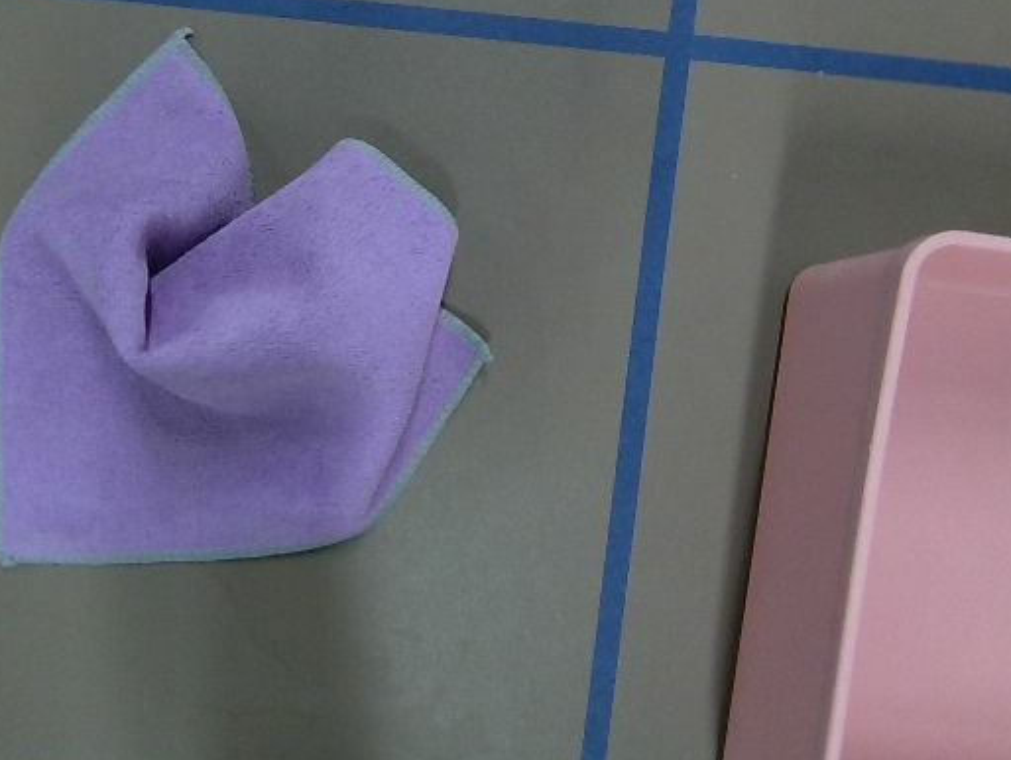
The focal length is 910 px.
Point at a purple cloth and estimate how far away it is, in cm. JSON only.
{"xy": [227, 373], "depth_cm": 30.7}
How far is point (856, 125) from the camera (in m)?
0.360
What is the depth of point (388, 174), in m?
0.339
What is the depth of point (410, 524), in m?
0.369
